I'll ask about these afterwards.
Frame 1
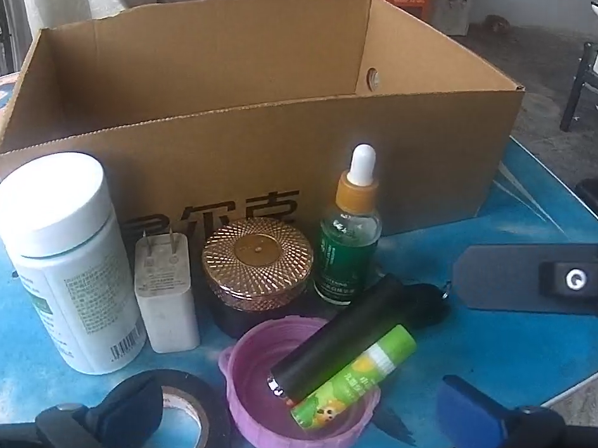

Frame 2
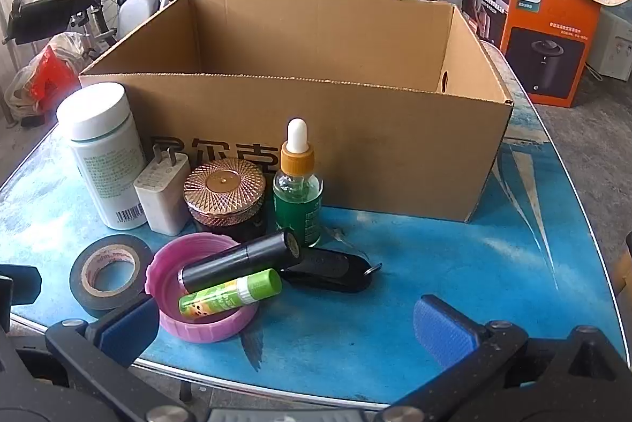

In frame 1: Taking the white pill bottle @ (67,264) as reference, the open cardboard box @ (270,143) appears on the right side in the photo.
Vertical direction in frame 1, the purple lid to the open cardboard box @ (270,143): up.
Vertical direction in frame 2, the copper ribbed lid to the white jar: up.
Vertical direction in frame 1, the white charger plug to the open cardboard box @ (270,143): up.
